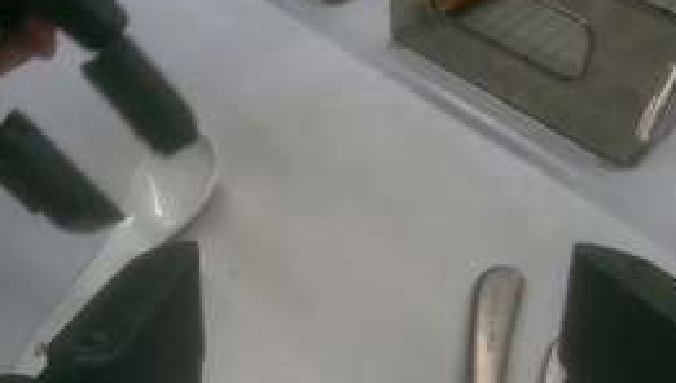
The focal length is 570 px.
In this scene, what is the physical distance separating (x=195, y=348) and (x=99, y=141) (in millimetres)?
232

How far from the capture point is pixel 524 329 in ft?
0.69

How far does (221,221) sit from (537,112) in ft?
0.51

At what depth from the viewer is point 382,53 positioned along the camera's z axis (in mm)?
322

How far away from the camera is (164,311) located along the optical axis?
8.0 cm

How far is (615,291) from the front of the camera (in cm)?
8.3

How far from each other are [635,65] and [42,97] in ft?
0.99

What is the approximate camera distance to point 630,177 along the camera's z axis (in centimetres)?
25.2

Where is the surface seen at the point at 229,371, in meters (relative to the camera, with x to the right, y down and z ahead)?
(-0.042, 0.069, 0.210)

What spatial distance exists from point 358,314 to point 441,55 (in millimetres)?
149

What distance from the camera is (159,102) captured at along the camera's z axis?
0.20 meters

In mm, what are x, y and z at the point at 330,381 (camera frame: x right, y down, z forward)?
(-3, 71, 204)

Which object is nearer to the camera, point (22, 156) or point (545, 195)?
point (22, 156)

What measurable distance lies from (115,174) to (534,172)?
20.2cm

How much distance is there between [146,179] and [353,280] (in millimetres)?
108

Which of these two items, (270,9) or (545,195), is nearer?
(545,195)

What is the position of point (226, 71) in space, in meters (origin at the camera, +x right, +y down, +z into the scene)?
(-0.063, -0.067, 0.324)

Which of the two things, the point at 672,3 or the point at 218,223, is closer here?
the point at 218,223

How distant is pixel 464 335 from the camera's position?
0.21 metres

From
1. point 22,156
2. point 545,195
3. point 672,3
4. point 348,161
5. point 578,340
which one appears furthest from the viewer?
point 672,3

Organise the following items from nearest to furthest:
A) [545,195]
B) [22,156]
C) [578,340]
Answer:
[578,340] → [22,156] → [545,195]

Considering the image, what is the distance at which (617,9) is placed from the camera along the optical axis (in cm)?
21.0

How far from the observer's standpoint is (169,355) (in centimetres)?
8.2
